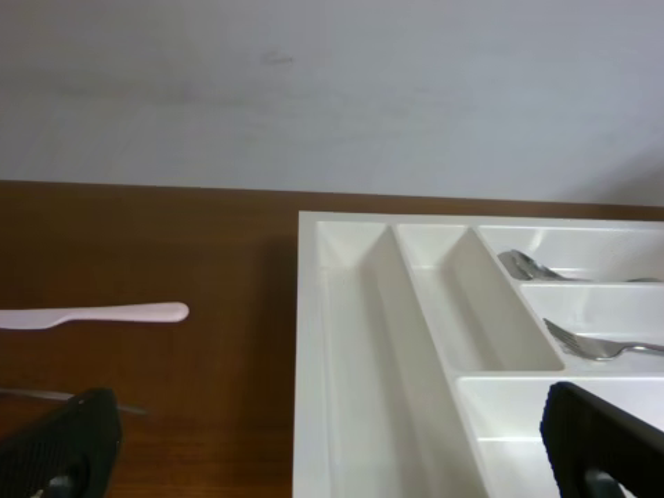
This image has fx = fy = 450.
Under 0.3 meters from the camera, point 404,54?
no
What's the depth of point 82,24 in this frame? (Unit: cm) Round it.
51 centimeters
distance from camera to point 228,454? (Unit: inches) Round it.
11 inches
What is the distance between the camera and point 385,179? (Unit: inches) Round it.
24 inches
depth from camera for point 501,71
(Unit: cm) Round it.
56 centimeters
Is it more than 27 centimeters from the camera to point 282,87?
yes
